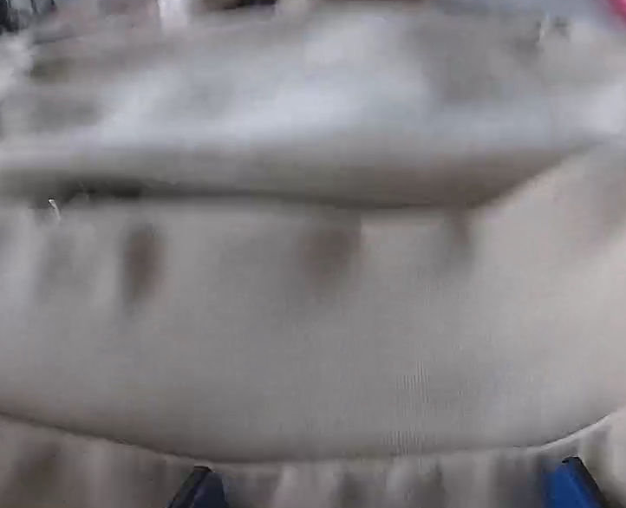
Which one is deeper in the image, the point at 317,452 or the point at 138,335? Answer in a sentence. Looking at the point at 138,335 and the point at 317,452, the one further back is the point at 138,335.
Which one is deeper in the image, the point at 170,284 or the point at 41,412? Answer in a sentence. Looking at the point at 41,412 and the point at 170,284, the one further back is the point at 170,284.
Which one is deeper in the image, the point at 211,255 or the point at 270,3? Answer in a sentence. Looking at the point at 270,3 and the point at 211,255, the one further back is the point at 270,3.
